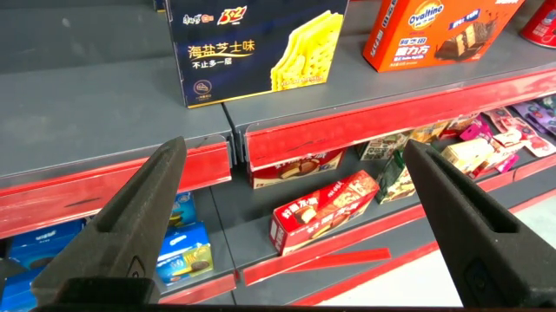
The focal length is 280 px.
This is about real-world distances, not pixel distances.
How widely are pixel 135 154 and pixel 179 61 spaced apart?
0.09 m

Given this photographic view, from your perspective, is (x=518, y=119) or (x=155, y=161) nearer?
(x=155, y=161)

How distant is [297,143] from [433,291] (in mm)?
1126

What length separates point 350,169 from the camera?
0.76 meters

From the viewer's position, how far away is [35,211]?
22.1 centimetres

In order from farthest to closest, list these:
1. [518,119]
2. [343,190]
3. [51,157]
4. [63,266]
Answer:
[518,119], [343,190], [51,157], [63,266]

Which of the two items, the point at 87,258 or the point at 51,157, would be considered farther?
the point at 51,157

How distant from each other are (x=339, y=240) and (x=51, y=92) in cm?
57.2

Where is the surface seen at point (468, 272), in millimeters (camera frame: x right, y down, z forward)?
(56, 34, 82)

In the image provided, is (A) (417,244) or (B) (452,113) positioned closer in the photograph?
(B) (452,113)

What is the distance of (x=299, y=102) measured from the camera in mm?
290

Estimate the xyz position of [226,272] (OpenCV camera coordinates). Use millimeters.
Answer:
(-102, 238, 576)

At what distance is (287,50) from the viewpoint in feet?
0.87

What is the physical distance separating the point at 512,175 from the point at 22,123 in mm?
1022

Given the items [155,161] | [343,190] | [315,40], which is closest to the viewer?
[155,161]

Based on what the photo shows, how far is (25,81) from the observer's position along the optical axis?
28.4 cm

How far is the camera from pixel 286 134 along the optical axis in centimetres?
27.3

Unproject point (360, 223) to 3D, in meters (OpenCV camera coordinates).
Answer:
(0.189, 0.152, 0.640)

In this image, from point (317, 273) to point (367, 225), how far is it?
1.283 ft

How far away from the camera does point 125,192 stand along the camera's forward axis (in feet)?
0.28

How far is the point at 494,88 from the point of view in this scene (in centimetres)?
35.8

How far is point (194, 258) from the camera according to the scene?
0.51 metres

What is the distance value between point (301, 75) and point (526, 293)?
259 millimetres
